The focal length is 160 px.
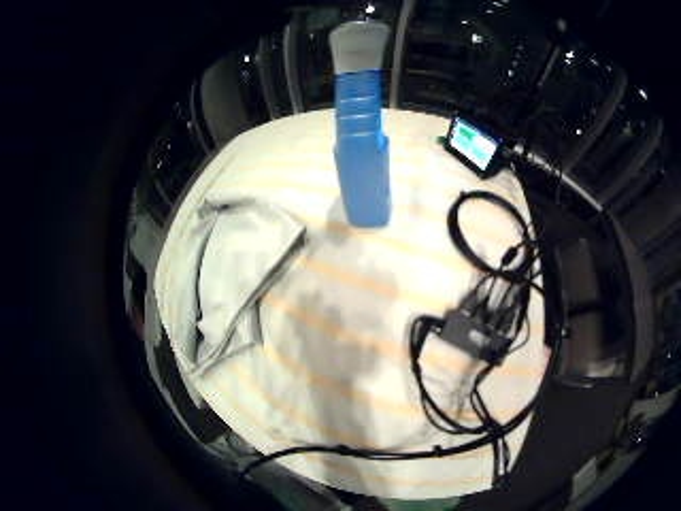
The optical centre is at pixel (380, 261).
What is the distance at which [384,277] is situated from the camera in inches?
7.96

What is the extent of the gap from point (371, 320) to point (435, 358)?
0.088 m

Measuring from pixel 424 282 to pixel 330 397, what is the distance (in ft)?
0.616

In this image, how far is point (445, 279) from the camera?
0.197 m

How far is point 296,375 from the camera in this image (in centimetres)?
16.4

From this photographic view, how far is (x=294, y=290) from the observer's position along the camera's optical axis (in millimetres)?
199

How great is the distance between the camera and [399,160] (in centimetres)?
28.9

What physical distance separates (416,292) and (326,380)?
156 mm

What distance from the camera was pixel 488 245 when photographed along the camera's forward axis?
211 mm

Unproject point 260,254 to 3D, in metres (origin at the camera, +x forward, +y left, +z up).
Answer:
(0.206, 0.181, 0.010)

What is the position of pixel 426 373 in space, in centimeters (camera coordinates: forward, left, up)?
(15.8, -5.3, -13.0)

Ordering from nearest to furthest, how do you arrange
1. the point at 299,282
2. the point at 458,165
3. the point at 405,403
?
the point at 405,403
the point at 299,282
the point at 458,165

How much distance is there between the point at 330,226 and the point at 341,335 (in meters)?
0.152

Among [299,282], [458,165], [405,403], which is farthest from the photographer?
[458,165]

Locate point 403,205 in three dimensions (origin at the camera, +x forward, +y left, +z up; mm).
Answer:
(244, -35, 88)

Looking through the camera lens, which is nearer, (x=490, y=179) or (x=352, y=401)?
(x=352, y=401)

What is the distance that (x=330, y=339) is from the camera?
0.582 ft

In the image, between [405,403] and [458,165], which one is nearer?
[405,403]

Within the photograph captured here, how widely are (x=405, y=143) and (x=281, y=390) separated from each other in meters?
0.516

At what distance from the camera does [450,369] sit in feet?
0.508

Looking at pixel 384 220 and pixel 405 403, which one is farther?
pixel 384 220

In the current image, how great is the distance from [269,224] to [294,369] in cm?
21.9

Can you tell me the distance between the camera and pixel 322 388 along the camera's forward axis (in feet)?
0.516
